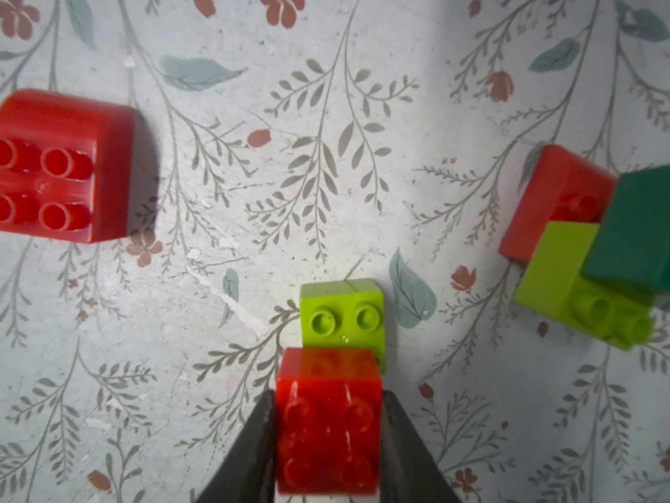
> With the lime green brick seen at (x=579, y=301) as the fixed target, is the red lego brick seen at (x=57, y=151) moved down or up in the image?
down
> Which way do you shift the gripper sideways to widen the gap between it and the red lego brick seen at (x=57, y=151)?
right
> In the photo, is the lime green brick seen at (x=579, y=301) further right or further left than the red lego brick seen at (x=57, y=151)?
right
